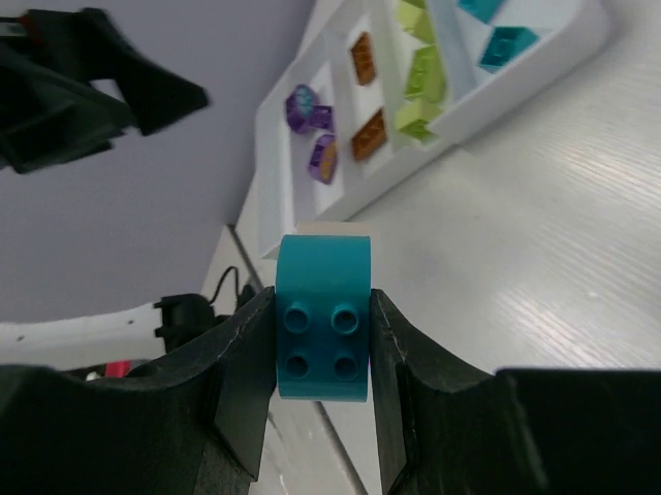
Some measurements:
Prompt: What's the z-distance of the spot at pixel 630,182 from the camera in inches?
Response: 9.6 in.

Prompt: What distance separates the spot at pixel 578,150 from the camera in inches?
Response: 10.7 in.

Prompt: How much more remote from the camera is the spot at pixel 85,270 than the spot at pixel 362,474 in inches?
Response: 14.2 in.

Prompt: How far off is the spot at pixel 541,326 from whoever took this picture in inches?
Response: 10.9 in.

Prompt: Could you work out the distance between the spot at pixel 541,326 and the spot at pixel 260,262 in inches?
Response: 19.2 in.

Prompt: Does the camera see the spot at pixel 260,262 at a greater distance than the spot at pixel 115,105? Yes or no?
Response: Yes.

